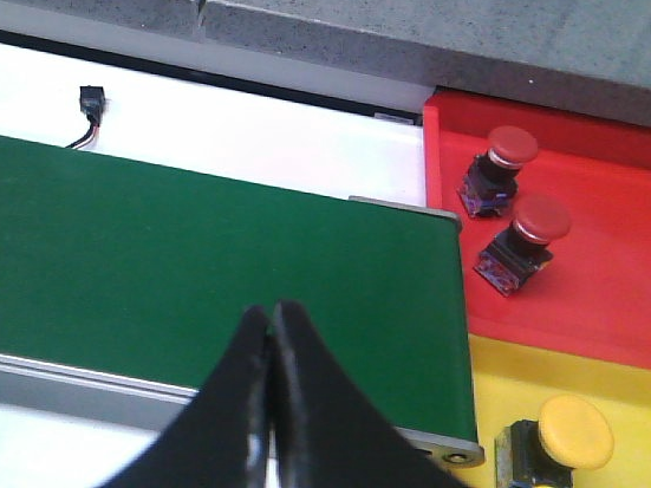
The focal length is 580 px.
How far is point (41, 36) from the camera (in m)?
0.565
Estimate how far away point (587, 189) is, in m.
0.519
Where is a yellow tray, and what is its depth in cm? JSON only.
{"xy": [515, 376], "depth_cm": 39.1}
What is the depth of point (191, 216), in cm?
37.1
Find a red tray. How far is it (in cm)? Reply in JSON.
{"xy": [586, 305], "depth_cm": 43.7}
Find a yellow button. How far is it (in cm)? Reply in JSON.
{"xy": [573, 429], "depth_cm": 29.9}
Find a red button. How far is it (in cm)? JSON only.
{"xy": [513, 144], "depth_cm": 43.5}
